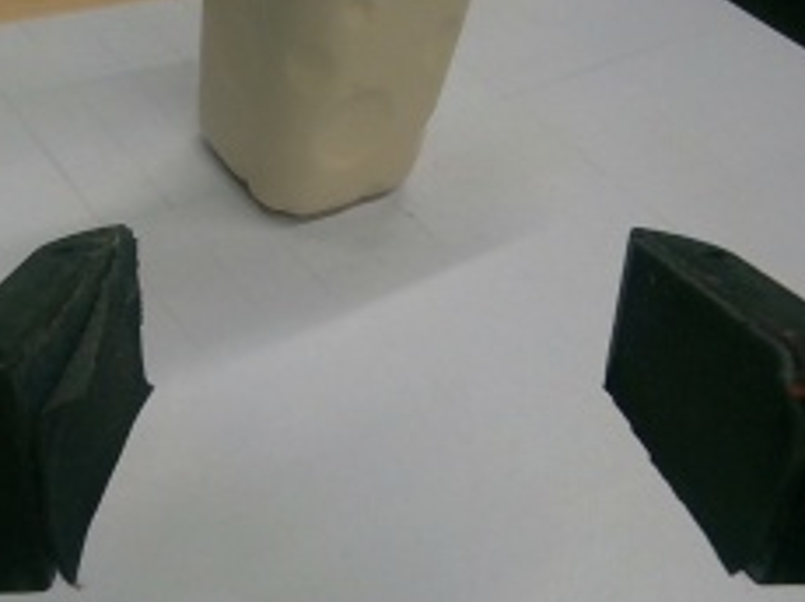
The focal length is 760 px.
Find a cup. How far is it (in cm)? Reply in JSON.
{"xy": [334, 57], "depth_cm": 25.9}
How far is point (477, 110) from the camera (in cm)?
41.0
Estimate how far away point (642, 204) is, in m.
0.39
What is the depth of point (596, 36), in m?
0.49
